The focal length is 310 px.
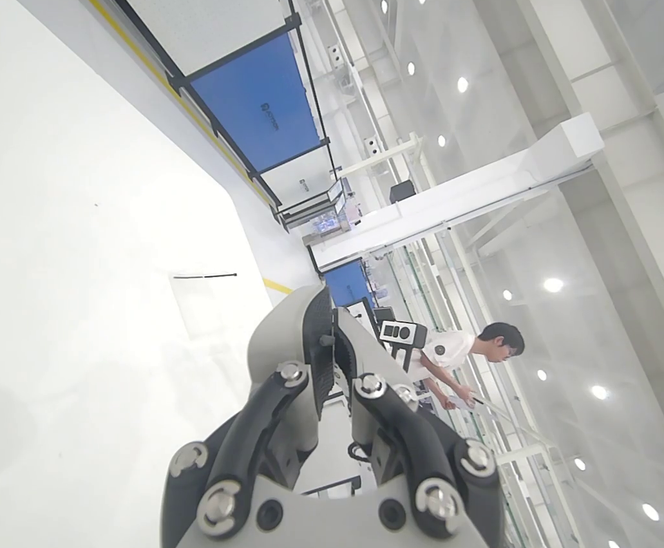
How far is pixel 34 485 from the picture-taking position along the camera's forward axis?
0.506 feet

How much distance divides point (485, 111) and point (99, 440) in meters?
4.694

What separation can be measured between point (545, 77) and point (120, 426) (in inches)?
167.25

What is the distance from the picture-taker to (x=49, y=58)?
0.312 metres

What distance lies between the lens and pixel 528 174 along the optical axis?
3195 mm

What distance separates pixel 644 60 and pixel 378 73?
3913mm

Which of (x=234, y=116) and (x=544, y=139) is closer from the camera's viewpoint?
(x=234, y=116)

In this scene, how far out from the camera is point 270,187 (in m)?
3.274

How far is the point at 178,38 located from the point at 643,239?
12.282 feet

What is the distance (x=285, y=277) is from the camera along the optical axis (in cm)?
296.9

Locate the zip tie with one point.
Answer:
[205,277]

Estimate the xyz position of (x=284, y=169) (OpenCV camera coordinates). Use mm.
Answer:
(-483, -1049, 3081)

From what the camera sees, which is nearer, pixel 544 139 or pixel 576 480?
pixel 544 139

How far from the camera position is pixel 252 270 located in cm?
66.8

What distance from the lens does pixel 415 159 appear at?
5103 mm

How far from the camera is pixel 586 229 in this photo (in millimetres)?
3202

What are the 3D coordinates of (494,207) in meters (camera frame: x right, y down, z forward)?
(1.855, -0.747, 3.455)

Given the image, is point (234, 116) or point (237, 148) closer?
point (234, 116)
